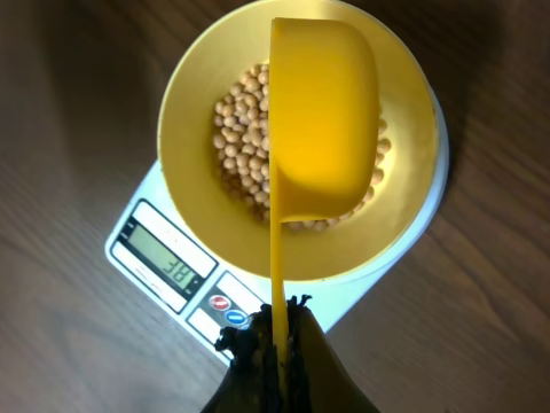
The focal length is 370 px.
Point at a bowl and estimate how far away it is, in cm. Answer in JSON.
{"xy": [324, 254], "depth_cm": 17.6}
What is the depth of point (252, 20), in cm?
15.4
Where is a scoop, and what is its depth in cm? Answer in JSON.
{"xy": [324, 99], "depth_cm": 10.1}
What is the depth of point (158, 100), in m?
0.250
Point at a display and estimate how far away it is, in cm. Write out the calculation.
Pixel: (141, 240)
Edges: (132, 232), (188, 281)
Span in pixels = sqrt((188 - 132)^2 + (281 - 232)^2) = 74 px
True span: about 5.1 cm
Distance from the camera = focal length * true span / span in pixels = 370 * 5.1 / 74 = 25.5 cm
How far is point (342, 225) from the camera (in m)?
0.193
